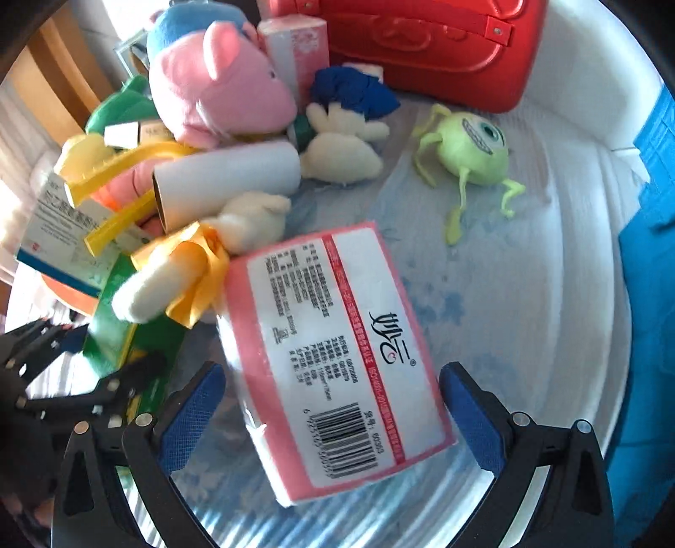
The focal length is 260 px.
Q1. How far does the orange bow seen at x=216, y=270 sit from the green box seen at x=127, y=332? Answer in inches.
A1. 2.7 inches

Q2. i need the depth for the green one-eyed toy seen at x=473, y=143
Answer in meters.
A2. 0.145 meters

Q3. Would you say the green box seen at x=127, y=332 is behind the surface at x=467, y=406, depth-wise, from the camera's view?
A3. yes

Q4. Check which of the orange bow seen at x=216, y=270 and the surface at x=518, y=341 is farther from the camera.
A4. the surface at x=518, y=341

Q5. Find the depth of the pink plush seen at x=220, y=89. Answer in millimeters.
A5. 106 millimeters

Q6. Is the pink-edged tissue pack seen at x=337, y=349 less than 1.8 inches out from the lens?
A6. no

